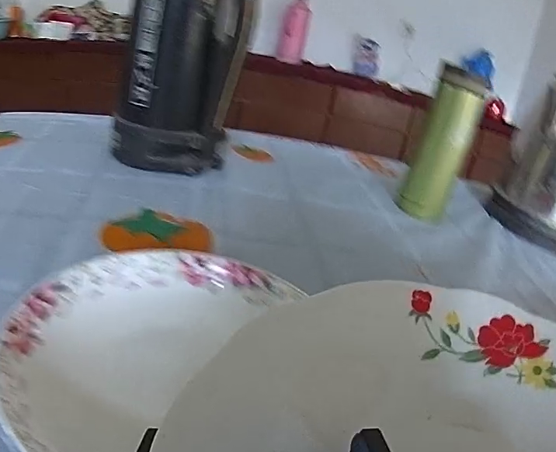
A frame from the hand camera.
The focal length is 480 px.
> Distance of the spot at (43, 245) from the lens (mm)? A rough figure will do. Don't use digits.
three hundred twenty-six millimetres
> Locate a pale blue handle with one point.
not in view
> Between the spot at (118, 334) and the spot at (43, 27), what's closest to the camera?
the spot at (118, 334)
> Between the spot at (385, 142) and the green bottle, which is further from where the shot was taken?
the spot at (385, 142)
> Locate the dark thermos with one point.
(189, 32)
